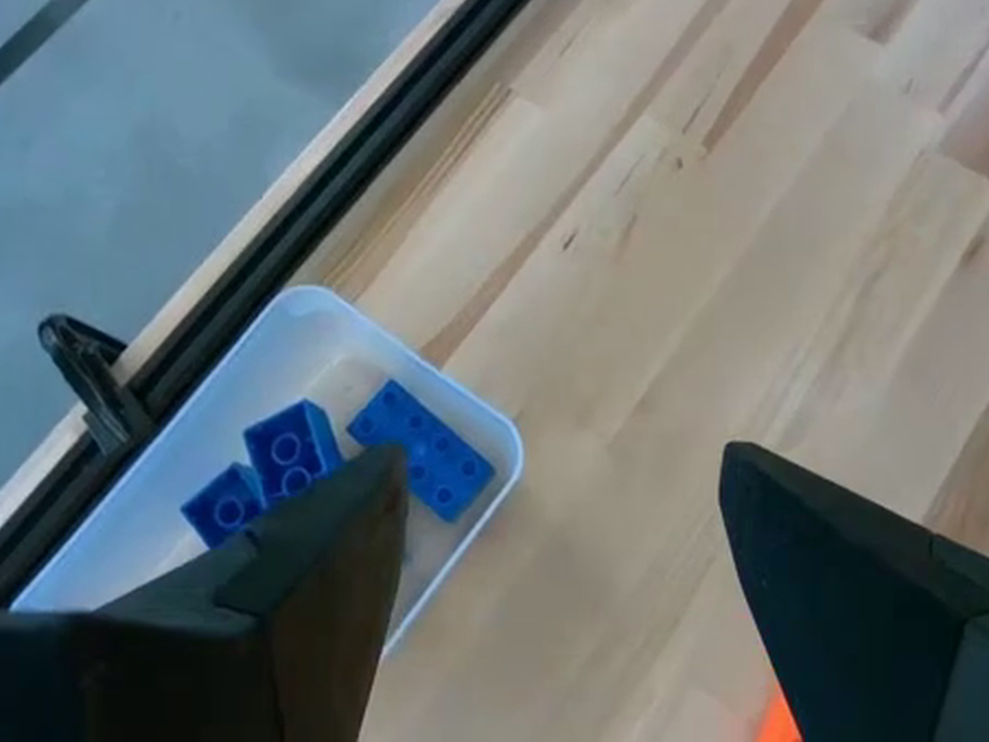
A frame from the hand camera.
### How far past the fingertips, in the pointing direction, is the black clamp seen at <86, 371>? Use a full sentence.
The fingertips would draw even with the black clamp seen at <86, 371> after a forward move of 20.7 cm.

### Does the black clamp seen at <86, 371> lie left or right of the jaws? Use a full sentence.
Horizontally, the black clamp seen at <86, 371> is offset from the gripper to the left.

